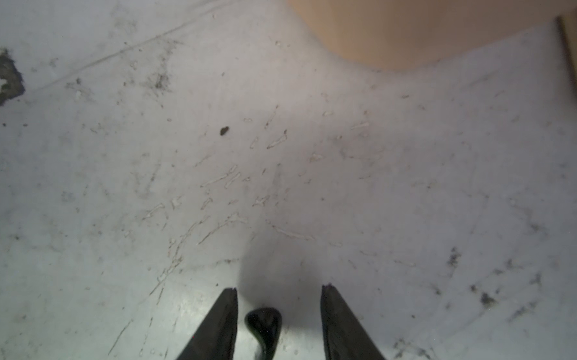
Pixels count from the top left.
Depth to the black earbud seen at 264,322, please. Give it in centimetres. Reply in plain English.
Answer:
Relative to the camera, the black earbud seen at 264,322 sits at a depth of 10 cm.
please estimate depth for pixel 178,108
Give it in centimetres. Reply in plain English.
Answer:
In camera coordinates, pixel 178,108 has a depth of 10 cm.
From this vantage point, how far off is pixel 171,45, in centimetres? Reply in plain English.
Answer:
Pixel 171,45 appears at a camera distance of 10 cm.
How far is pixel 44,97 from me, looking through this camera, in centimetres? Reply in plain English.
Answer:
The distance between the lens and pixel 44,97 is 10 cm.
